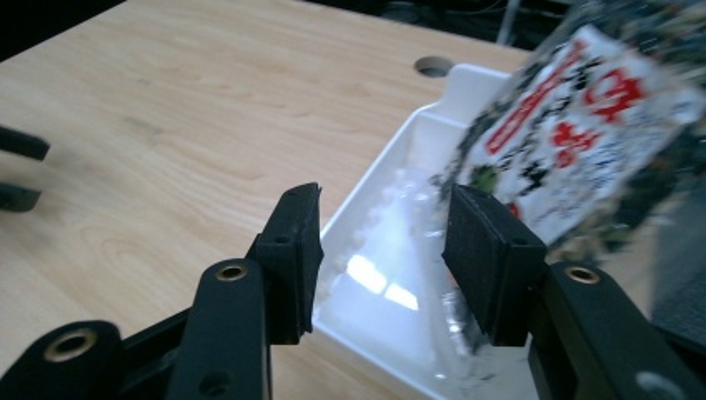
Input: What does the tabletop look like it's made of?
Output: It looks like pale wood or a wood-effect laminate.
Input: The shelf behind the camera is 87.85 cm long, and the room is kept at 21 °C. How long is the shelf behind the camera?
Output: 87.85 cm
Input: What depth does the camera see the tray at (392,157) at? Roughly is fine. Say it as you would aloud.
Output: Thirty centimetres
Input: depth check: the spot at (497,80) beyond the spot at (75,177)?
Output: No
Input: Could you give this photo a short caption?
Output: Gripper above a tray and a packet
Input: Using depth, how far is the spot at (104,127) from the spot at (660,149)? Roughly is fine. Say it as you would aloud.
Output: Forty-eight centimetres
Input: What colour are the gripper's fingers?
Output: Black
